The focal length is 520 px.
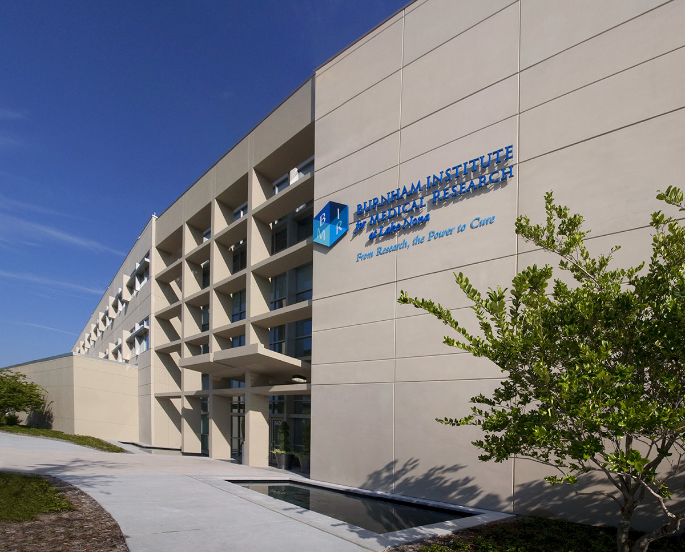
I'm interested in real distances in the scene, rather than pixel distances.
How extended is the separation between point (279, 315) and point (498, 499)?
1199 cm

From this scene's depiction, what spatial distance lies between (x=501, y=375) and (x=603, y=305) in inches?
266

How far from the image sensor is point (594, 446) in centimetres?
639

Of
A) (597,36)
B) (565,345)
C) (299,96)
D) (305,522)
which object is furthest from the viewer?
(299,96)

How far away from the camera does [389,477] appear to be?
52.5 feet

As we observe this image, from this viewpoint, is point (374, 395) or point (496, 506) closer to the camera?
point (496, 506)

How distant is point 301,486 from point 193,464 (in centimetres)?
649

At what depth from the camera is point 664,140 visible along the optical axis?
37.8 ft

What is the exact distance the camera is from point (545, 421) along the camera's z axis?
7160mm

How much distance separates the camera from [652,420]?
19.8 ft

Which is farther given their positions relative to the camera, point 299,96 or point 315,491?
point 299,96

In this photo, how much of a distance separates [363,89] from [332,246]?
19.5 feet

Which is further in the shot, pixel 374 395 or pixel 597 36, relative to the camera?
pixel 374 395

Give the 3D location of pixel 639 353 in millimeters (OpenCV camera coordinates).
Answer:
(3952, 1033, 6898)

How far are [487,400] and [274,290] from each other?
804 inches

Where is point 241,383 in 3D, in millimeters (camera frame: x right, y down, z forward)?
(-6161, 6563, 31719)

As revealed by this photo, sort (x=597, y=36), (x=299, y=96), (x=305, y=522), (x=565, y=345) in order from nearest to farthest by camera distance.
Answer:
(x=565, y=345) → (x=305, y=522) → (x=597, y=36) → (x=299, y=96)

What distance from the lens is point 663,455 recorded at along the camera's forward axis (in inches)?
279

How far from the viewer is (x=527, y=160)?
13.9 meters

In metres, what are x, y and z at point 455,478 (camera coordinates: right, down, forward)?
(3.08, 5.51, 14.09)

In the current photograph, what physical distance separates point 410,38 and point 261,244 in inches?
473

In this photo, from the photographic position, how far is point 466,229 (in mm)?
14938

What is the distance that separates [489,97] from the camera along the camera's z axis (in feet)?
49.3
